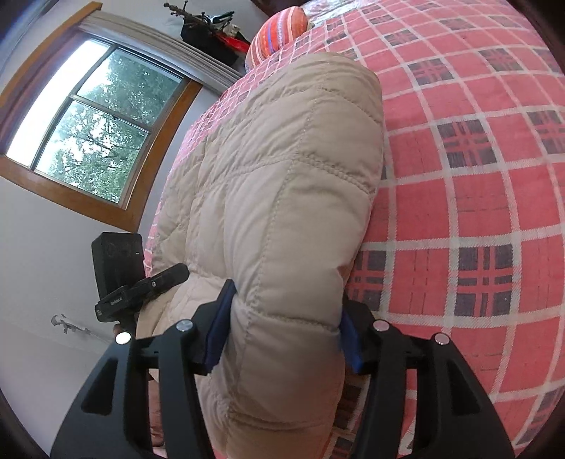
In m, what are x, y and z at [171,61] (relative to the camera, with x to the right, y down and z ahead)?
(-0.935, -1.434, 1.220)

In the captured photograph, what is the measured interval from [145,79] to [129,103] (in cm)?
30.9

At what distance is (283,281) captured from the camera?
88 millimetres

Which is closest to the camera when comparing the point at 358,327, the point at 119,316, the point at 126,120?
the point at 358,327

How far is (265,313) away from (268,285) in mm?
12

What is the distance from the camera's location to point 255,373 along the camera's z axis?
0.272 feet

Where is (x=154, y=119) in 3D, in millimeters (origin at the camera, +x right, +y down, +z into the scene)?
(-1039, -909, 1362)

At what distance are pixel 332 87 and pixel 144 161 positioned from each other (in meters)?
1.604

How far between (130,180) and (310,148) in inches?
64.22

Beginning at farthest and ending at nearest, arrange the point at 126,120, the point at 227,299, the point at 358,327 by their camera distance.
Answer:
the point at 126,120
the point at 227,299
the point at 358,327

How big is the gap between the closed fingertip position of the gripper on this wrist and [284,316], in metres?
0.044

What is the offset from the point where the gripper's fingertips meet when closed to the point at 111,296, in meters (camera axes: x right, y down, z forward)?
(-0.175, 0.028, 0.033)

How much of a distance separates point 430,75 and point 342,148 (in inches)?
6.44

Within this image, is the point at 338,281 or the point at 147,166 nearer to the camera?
the point at 338,281

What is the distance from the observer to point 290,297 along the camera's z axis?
0.086m

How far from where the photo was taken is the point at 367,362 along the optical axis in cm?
6.1

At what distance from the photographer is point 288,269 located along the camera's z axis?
0.292ft

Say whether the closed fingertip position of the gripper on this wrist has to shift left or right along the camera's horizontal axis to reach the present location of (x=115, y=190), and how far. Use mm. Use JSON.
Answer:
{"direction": "left", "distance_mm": 1182}

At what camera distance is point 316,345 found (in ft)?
0.282

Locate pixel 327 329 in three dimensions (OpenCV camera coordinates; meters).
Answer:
(0.020, 0.042, 0.087)

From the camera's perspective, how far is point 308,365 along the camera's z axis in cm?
8.6

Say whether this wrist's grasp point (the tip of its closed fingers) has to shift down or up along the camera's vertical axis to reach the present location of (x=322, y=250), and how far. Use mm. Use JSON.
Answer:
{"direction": "up", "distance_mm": 29}

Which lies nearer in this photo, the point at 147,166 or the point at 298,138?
the point at 298,138

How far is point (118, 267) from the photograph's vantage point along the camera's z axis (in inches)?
7.63

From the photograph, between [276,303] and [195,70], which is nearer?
[276,303]

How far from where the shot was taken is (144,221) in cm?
127.5
